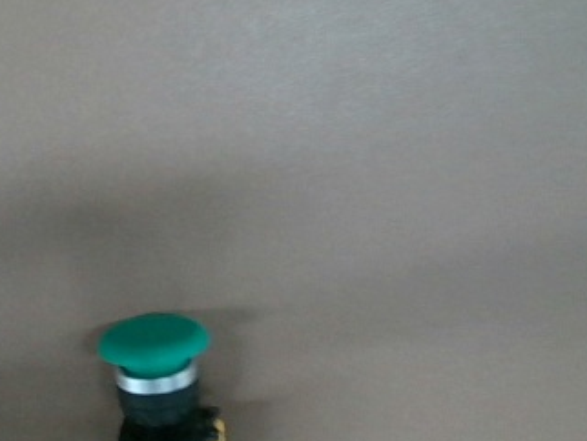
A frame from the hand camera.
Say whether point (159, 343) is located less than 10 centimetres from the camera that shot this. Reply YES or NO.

NO.

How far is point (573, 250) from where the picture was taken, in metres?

0.27 metres.

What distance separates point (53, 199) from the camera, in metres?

0.25 metres.

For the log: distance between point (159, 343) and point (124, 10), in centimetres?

12 centimetres.

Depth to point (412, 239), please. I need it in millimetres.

264 millimetres.

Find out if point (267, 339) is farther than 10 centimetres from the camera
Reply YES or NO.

YES.

